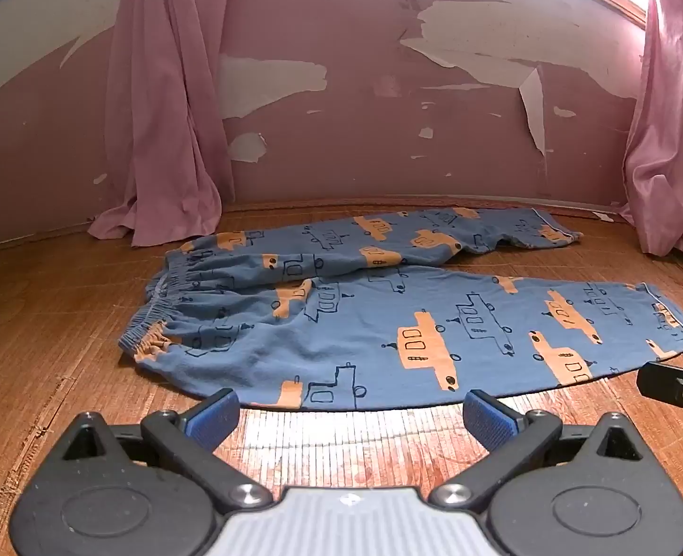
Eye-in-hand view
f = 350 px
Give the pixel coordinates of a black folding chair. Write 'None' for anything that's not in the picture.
None
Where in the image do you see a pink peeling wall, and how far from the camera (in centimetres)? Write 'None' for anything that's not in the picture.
column 371, row 135, 62.2 cm
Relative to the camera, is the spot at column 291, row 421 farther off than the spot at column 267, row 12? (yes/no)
No.
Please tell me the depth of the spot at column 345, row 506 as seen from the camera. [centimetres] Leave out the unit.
5.2
